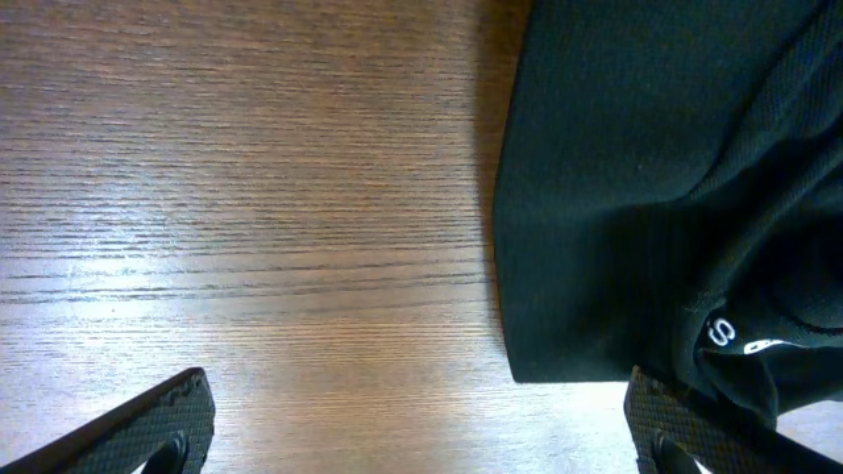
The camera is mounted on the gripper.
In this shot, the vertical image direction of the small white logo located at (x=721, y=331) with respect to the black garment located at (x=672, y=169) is down.
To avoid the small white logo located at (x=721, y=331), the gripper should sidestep left.
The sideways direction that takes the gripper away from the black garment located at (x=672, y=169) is left.
